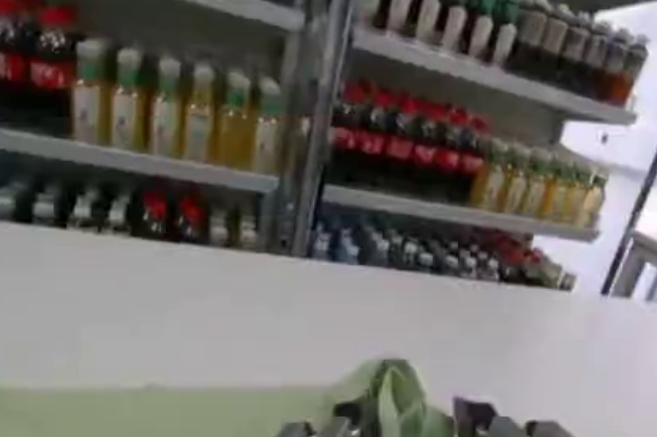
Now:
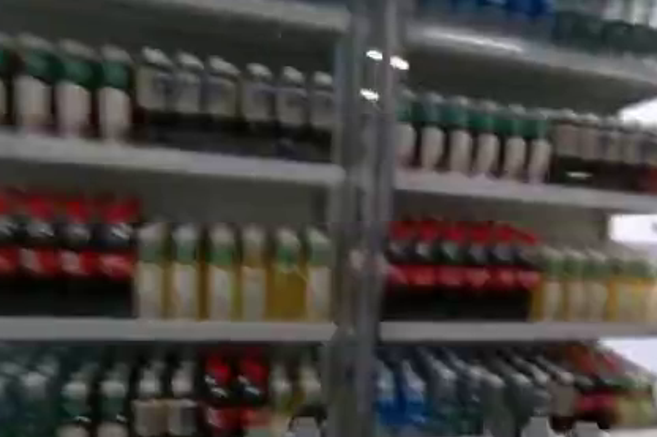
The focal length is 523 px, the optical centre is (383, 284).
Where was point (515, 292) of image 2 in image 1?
[459, 175]
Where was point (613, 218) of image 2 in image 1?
[565, 121]
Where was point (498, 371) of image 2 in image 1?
[432, 251]
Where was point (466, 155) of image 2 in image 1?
[433, 25]
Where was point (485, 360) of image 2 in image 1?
[422, 240]
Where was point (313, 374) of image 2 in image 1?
[252, 225]
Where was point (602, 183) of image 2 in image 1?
[561, 82]
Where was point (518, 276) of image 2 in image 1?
[465, 161]
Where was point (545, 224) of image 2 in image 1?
[501, 118]
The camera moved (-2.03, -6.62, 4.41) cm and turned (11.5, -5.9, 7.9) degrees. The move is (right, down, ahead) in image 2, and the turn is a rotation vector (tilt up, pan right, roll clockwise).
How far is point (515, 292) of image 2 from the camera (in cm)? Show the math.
Match in image 1: (459, 175)
Lens distortion: small
Corrected for the turn = (459, 175) rotated by (-11.5, 5.9, -7.9) degrees = (504, 267)
Disparity in y = 267 − 292 = -25 px
Pixels from centre = 267 − 284 = -17 px
Depth = (focal length × move down − pixels from centre × move ahead) ÷ disparity = (523 × (-6.62) − (-17) × 4.41) ÷ (-25) = (-3462.26 − (-74.97)) ÷ (-25) = -3387.29 ÷ (-25) = 135.5 cm
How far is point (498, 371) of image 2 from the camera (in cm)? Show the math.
Match in image 1: (432, 251)
Lens distortion: small
Corrected for the turn = (432, 251) rotated by (-11.5, 5.9, -7.9) degrees = (490, 346)
Disparity in y = 346 − 371 = -25 px
Pixels from centre = 346 − 284 = 62 px
Depth = (focal length × move down − pixels from centre × move ahead) ÷ disparity = (523 × (-6.62) − 62 × 4.41) ÷ (-25) = (-3462.26 − 273.42) ÷ (-25) = -3735.68 ÷ (-25) = 149.4 cm
